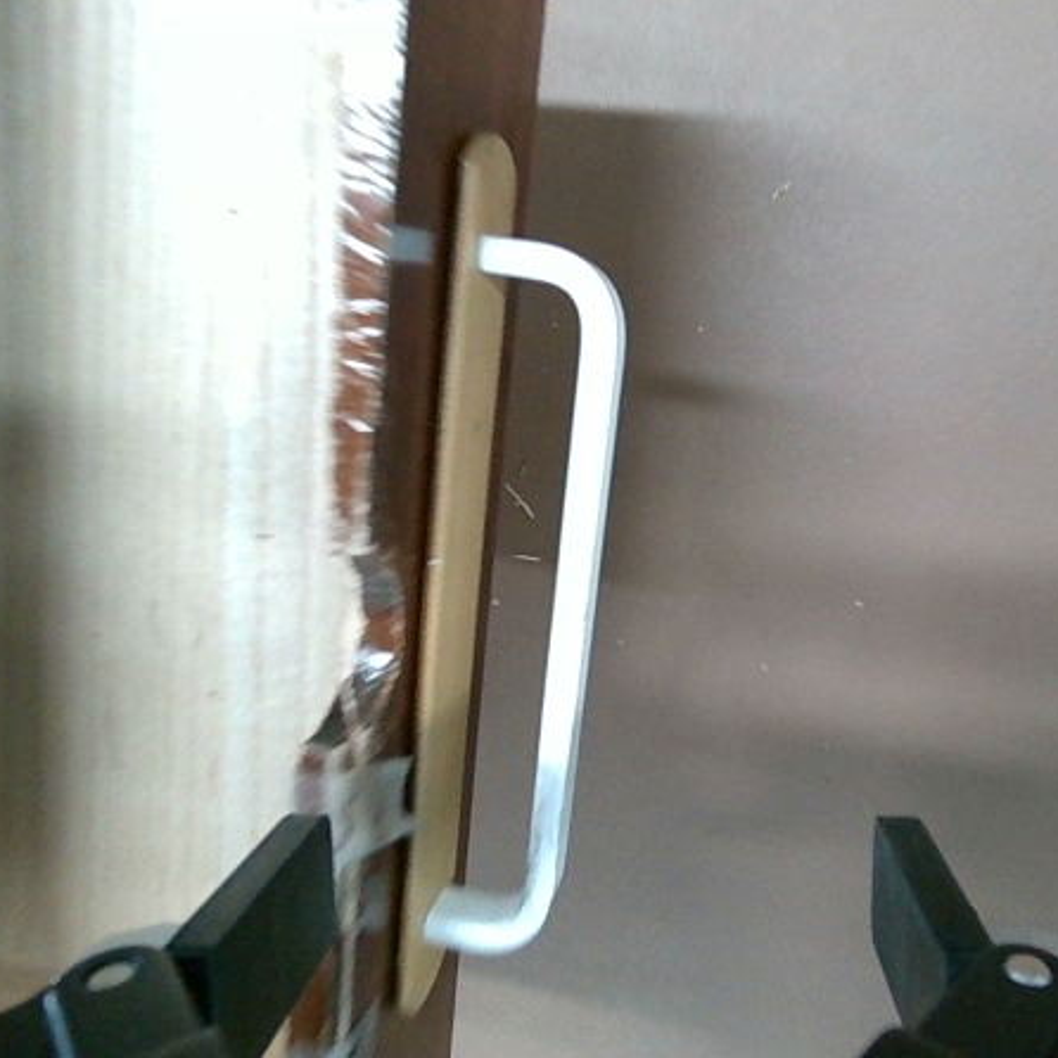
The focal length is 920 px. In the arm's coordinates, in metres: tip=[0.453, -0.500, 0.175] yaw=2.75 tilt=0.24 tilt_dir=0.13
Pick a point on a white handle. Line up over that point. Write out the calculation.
White handle: pixel (477, 921)
Going straight down, the gripper lands at: (736, 565)
Offset right in the image ≈ -0.036 m
Offset up in the image ≈ -0.035 m
Image right, in the arm's axes = (cos(yaw), sin(yaw)) = (cos(2.75), sin(2.75)) = (-0.924, 0.382)
Image up, in the arm's axes = (-sin(yaw), cos(yaw)) = (-0.382, -0.924)
Move = offset right · image right + offset up · image up = -0.036 · (-0.924, 0.382) + (-0.035) · (-0.382, -0.924) = (0.047, 0.019) m
Target = tip + move = (0.453, -0.500) + (0.047, 0.019) = (0.500, -0.481) m
Distance to move = √(0.047² + 0.019²) = 0.051 m
Lined up before the move (within 0.02 m)? 0.051 ≥ 0.02, so no
